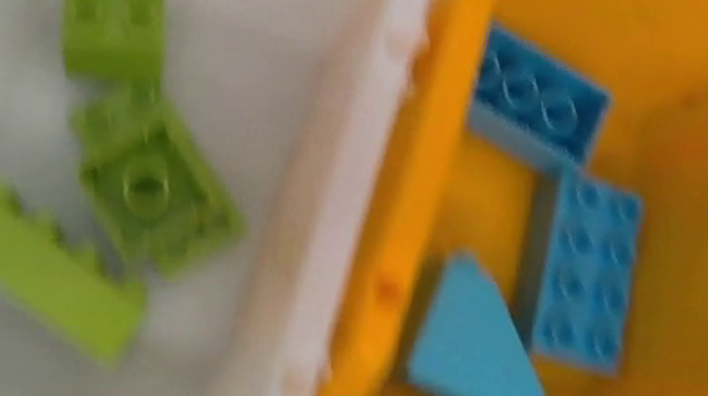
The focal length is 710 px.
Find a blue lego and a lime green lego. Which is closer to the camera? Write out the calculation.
Blue lego: at (535, 105), depth: about 24.5 cm
Lime green lego: at (11, 248), depth: about 19.6 cm
Comparison: 19.6 < 24.5
Closer: lime green lego
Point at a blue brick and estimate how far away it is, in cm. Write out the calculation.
Position in the image: (580, 254)
Opposite edges: (562, 361), (590, 180)
Apparent size = sqrt((590 - 562)^2 + (361 - 180)^2) = 183 px
True size: about 6.3 cm
Depth = focal length * true size / apparent size = 710 * 6.3 / 183 = 24.4 cm
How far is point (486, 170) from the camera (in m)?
0.26
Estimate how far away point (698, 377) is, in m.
0.21
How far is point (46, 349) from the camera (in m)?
0.23
